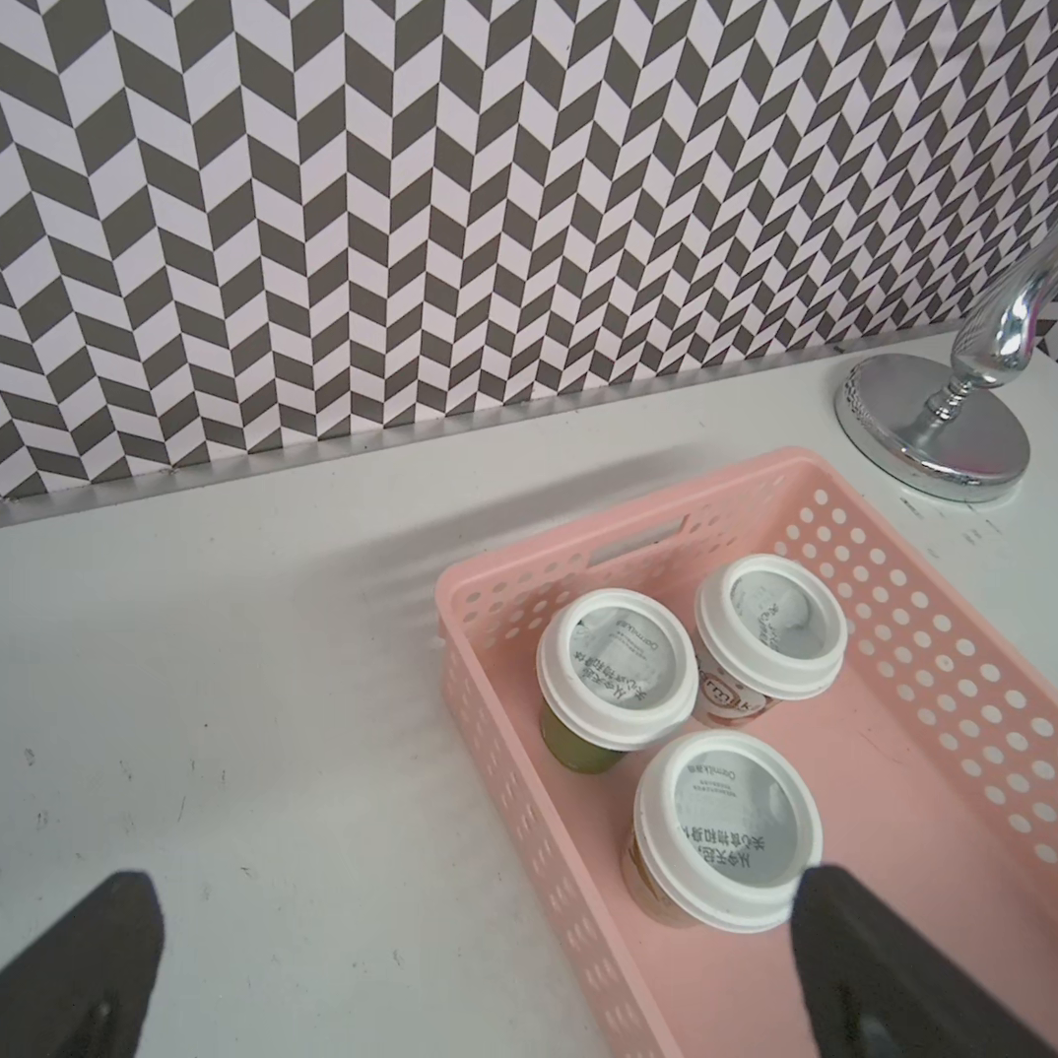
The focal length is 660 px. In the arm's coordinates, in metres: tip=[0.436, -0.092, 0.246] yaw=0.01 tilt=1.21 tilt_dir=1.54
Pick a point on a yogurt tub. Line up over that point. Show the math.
Yogurt tub: pixel (620, 682)
Going straight down, the gripper lands at: (377, 1051)
Offset right in the picture ~ 0.100 m
Offset up in the picture ~ 0.121 m
Picture right, in the arm's axes = (cos(yaw), sin(yaw)) = (cos(0.01), sin(0.01)) = (1.000, 0.010)
Picture up, in the arm's axes = (-sin(yaw), cos(yaw)) = (-0.010, 1.000)
Move = offset right * picture right + offset up * picture up = 0.100 * (1.000, 0.010) + 0.121 * (-0.010, 1.000) = (0.099, 0.122) m
New position = tip + move = (0.436, -0.092) + (0.099, 0.122) = (0.535, 0.030) m
Distance to move = sqrt(0.099**2 + 0.122**2) = 0.157 m
Lined up before the move (within 0.02 m)? 0.157 >= 0.02, so no
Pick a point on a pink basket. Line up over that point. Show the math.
Pink basket: pixel (988, 814)
Going straight down, the gripper lands at: (377, 1051)
Offset right in the picture ~ 0.313 m
Offset up in the picture ~ 0.095 m
Picture right, in the arm's axes = (cos(yaw), sin(yaw)) = (cos(0.01), sin(0.01)) = (1.000, 0.010)
Picture up, in the arm's axes = (-sin(yaw), cos(yaw)) = (-0.010, 1.000)
Move = offset right * picture right + offset up * picture up = 0.313 * (1.000, 0.010) + 0.095 * (-0.010, 1.000) = (0.312, 0.098) m
New position = tip + move = (0.436, -0.092) + (0.312, 0.098) = (0.748, 0.006) m
Distance to move = sqrt(0.312**2 + 0.098**2) = 0.327 m
Lined up before the move (within 0.02 m)? 0.327 >= 0.02, so no
